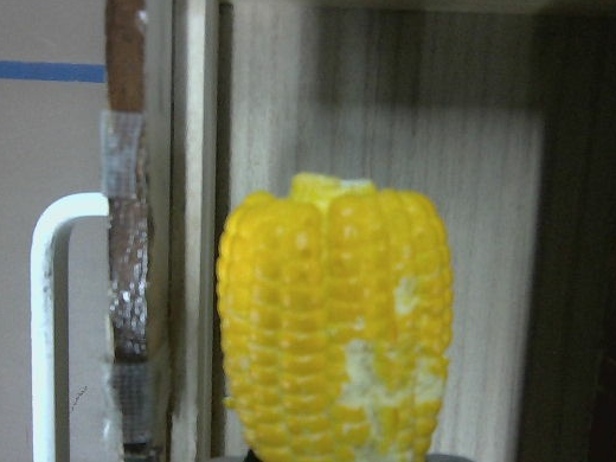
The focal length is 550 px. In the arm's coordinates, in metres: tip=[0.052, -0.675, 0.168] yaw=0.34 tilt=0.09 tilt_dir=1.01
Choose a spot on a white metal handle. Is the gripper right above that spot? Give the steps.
White metal handle: at (58, 218)
Going straight down, the gripper lands at: (306, 378)
Offset right in the image ≈ -0.078 m
Offset up in the image ≈ 0.064 m
Image right, in the arm's axes = (cos(yaw), sin(yaw)) = (cos(0.34), sin(0.34)) = (0.943, 0.333)
Image up, in the arm's axes = (-sin(yaw), cos(yaw)) = (-0.333, 0.943)
Move = offset right * image right + offset up * image up = -0.078 * (0.943, 0.333) + 0.064 * (-0.333, 0.943) = (-0.095, 0.034) m
Target = tip + move = (0.052, -0.675) + (-0.095, 0.034) = (-0.043, -0.641) m
Length of the move = sqrt((-0.095)^2 + 0.034^2) = 0.101 m
Lined up (within 0.02 m)? 0.101 >= 0.02, so no
